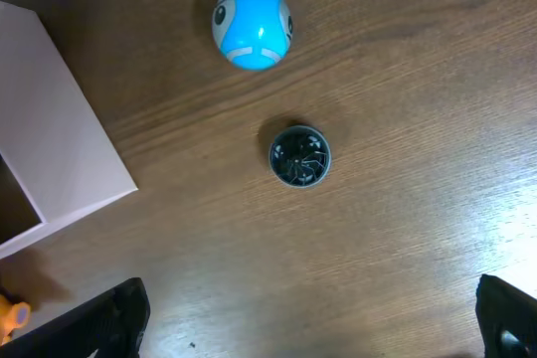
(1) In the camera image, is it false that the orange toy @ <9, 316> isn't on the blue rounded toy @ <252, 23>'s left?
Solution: yes
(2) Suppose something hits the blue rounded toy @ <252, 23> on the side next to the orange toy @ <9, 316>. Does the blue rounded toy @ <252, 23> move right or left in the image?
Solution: right
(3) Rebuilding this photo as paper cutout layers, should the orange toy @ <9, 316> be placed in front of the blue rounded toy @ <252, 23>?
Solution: no
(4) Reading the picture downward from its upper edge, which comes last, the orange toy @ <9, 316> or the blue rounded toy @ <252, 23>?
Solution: the orange toy
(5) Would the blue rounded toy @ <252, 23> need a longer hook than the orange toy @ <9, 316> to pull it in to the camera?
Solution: no
